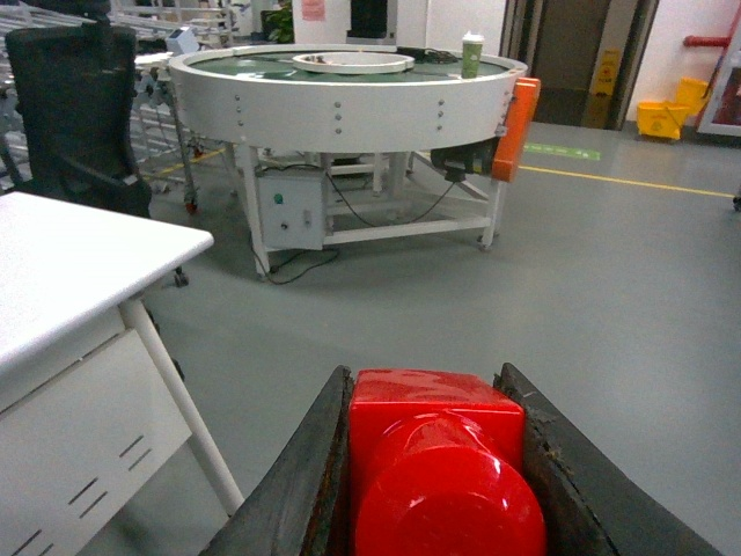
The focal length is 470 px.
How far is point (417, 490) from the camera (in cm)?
6.3
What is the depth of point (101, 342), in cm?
76.2
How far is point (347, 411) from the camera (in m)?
0.085
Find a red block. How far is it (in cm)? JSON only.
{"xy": [446, 469], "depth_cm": 6.4}
